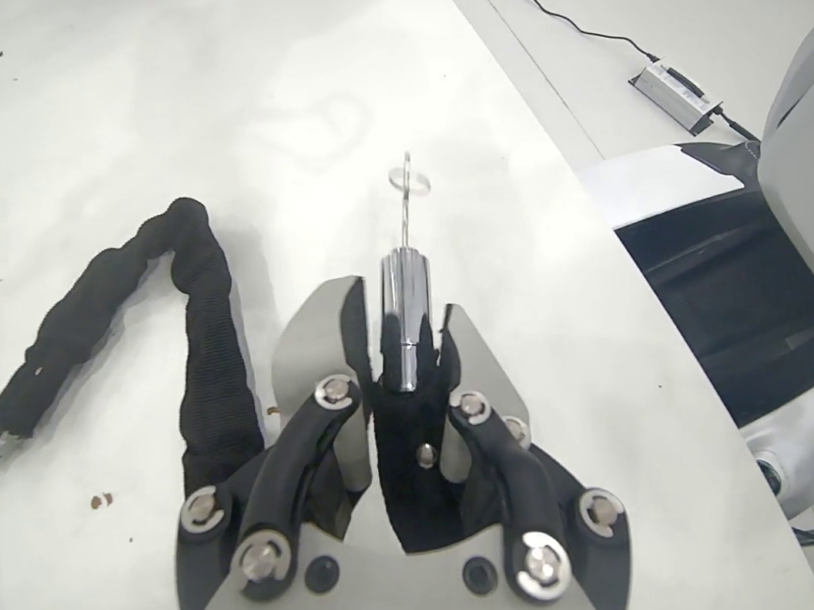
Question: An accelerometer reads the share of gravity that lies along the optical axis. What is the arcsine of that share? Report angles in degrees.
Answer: 66°.

